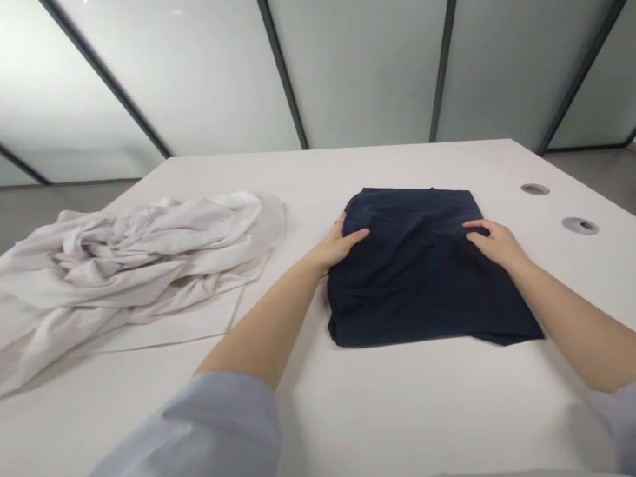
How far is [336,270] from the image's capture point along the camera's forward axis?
1.526 ft

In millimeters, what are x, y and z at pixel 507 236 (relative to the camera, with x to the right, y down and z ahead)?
(309, -2, 392)

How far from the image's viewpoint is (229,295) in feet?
1.645

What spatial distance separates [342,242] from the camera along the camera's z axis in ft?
1.474

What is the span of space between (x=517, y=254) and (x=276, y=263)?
415 millimetres

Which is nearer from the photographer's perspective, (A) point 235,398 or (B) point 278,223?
(A) point 235,398

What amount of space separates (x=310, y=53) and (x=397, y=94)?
613 millimetres

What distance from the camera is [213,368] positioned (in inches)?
13.42

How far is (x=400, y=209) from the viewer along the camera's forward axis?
1.815ft

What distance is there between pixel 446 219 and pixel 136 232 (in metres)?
0.533

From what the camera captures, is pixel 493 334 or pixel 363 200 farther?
pixel 363 200

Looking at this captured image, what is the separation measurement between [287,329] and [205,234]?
10.09 inches

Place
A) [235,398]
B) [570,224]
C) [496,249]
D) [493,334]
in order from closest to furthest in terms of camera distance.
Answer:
[235,398] → [493,334] → [496,249] → [570,224]

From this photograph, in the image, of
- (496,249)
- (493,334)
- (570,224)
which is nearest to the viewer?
(493,334)

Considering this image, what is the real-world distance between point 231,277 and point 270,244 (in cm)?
10.6

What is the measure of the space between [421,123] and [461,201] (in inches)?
63.95

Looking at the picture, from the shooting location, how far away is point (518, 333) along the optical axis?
13.44 inches

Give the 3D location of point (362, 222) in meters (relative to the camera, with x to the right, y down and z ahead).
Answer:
(0.087, -0.042, 0.518)

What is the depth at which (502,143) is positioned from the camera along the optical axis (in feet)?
2.641

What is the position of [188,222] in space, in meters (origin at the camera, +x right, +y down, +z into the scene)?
(-0.208, -0.041, 0.511)

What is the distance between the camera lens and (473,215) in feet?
1.658

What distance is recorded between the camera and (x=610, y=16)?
1.015 m

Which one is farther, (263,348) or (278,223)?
(278,223)
